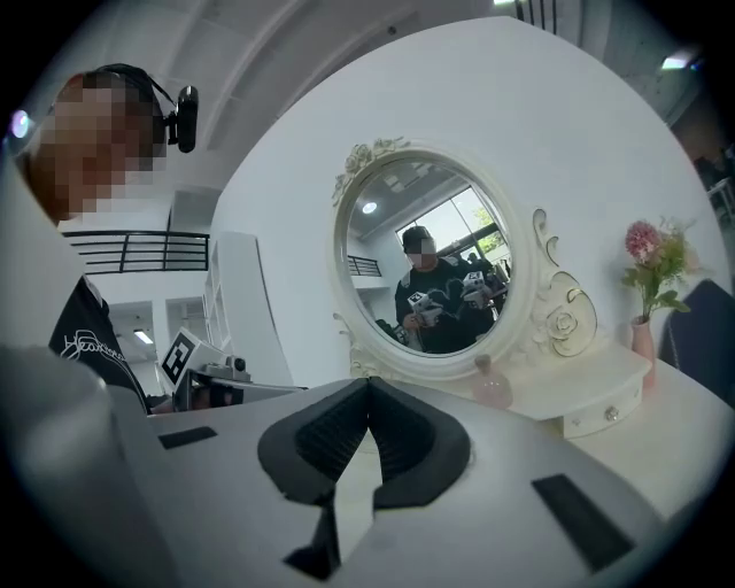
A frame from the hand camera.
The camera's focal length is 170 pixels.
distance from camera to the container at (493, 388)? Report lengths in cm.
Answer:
26.6 cm
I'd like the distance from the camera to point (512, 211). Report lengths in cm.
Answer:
27.0 cm
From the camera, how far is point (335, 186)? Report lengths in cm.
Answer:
51.8 cm
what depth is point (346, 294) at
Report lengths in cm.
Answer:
54.5 cm
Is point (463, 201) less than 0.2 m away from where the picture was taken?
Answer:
No
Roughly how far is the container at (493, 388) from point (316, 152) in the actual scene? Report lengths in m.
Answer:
1.030 m
